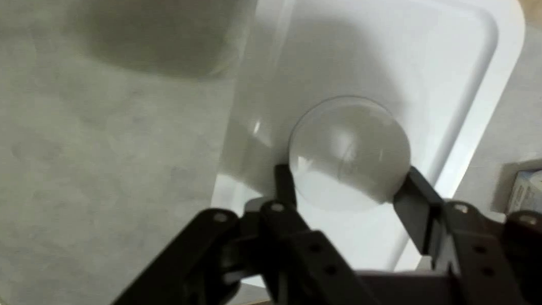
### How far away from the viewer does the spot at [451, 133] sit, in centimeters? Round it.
Approximately 17 centimeters

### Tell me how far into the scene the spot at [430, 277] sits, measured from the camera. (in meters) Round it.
Approximately 0.10 meters

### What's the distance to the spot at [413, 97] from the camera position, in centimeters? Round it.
Approximately 16 centimeters

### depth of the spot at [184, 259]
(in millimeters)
Approximately 98 millimeters

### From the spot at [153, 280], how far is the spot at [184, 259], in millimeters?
Approximately 10 millimeters

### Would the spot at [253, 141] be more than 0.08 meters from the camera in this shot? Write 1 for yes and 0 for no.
1

